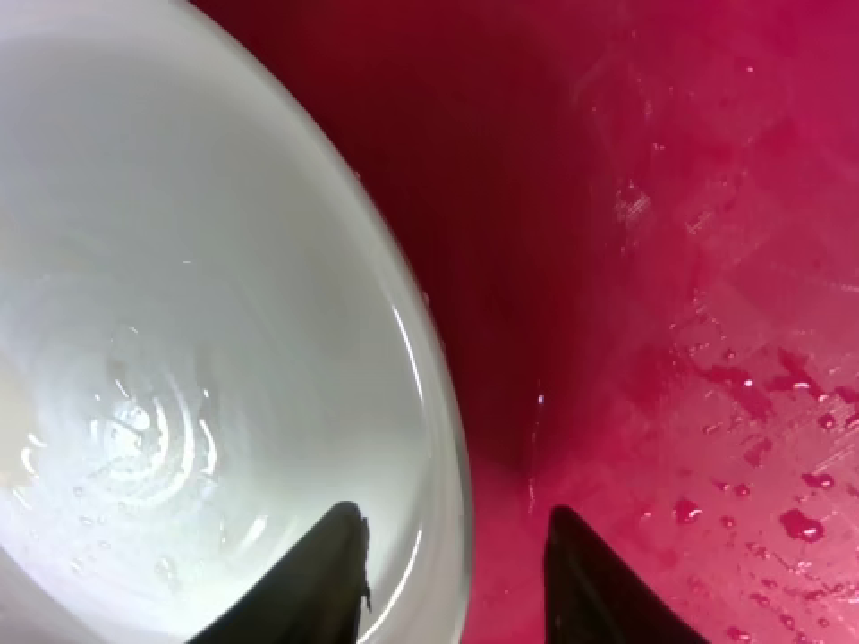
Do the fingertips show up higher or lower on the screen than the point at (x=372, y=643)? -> higher
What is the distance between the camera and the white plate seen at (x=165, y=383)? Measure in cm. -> about 12.8 centimeters
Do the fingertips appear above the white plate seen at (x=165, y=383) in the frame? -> no
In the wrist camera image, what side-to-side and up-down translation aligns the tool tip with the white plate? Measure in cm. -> left: 6.3 centimeters, then up: 0.5 centimeters
